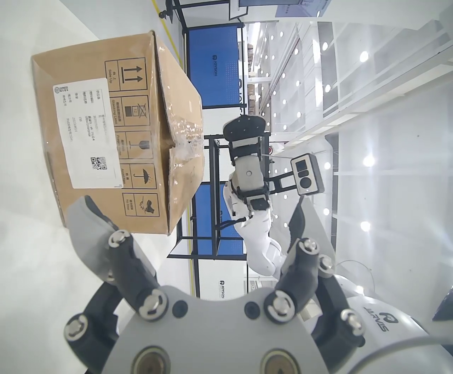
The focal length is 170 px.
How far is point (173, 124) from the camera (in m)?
0.208
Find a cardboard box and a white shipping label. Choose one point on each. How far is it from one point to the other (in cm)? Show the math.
Cardboard box: at (106, 142), depth ~ 19.8 cm
White shipping label: at (86, 136), depth ~ 19.8 cm
Gap in the image plane ~ 2.6 cm
Depth gap = 19.8 - 19.8 = 0.0 cm
Distance = sqrt(gap in the image plane**2 + depth gap**2) = sqrt(2.6**2 + 0.0**2) = 2.6 cm
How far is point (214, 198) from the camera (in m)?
1.131
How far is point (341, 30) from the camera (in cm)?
334.4
